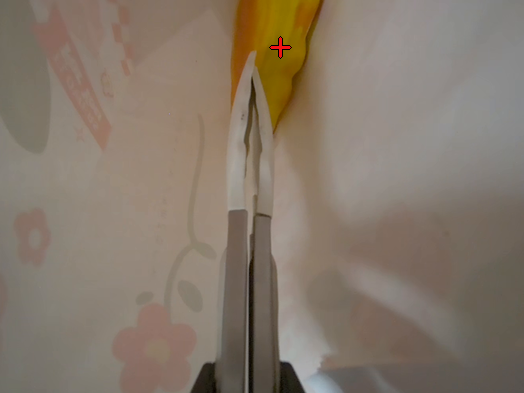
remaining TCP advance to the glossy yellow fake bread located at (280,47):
12.5 centimetres
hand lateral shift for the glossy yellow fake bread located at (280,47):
right 2.6 centimetres
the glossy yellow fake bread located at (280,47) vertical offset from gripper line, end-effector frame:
up 10.7 centimetres
